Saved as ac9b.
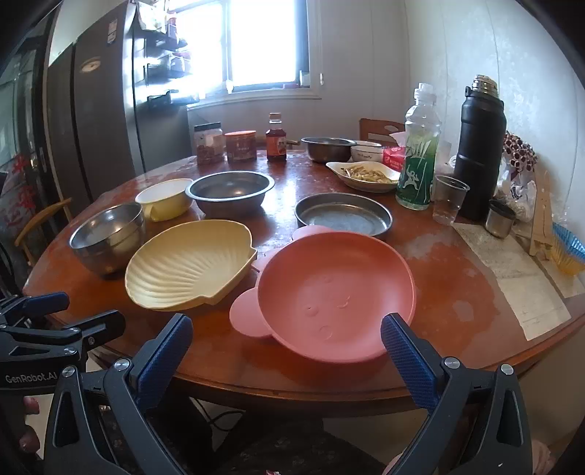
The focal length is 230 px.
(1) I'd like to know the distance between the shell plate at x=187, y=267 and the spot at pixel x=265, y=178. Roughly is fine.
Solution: 21 centimetres or so.
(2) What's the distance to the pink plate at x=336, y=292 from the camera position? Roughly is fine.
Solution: Maybe 21 centimetres.
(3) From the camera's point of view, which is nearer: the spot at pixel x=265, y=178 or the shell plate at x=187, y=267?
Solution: Looks like the shell plate at x=187, y=267.
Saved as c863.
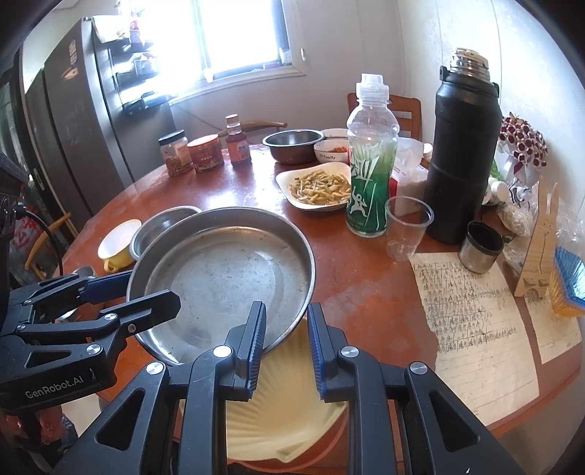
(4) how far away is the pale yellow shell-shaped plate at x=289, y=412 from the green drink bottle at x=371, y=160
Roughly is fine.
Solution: ~29 centimetres
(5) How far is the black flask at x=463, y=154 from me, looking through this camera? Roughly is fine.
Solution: 21 centimetres from the camera.
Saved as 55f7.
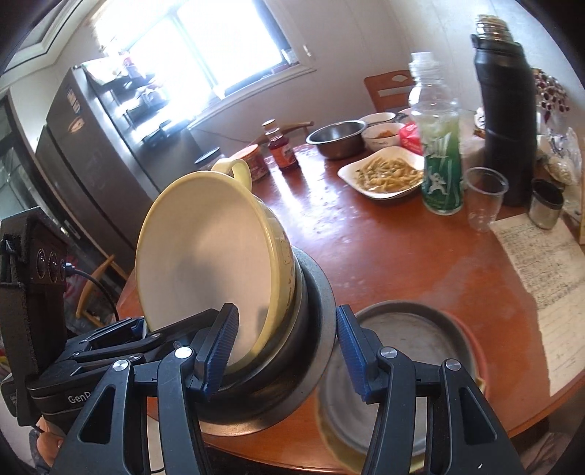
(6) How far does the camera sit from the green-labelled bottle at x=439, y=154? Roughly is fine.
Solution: Somewhere near 22 centimetres.
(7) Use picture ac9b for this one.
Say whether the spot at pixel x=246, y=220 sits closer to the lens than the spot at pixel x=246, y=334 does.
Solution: No.
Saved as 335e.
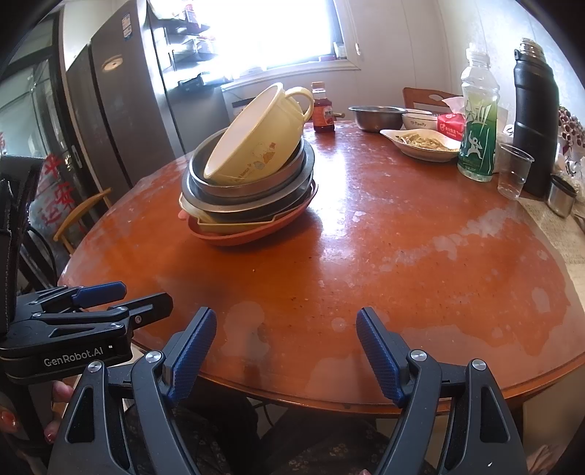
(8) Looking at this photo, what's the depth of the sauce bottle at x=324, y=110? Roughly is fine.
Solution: Looks like 52 centimetres.
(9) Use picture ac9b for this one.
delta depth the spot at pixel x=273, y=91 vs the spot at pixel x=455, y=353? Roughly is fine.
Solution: Close to 107 centimetres.
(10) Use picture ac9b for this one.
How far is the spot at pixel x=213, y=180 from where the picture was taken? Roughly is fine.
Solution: 39 centimetres.
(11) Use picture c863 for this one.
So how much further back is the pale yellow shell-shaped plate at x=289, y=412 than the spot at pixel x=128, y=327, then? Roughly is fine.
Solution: It's 7 centimetres farther away.
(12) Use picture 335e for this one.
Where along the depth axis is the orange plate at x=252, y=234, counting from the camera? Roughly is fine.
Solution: Estimated at 20 centimetres.
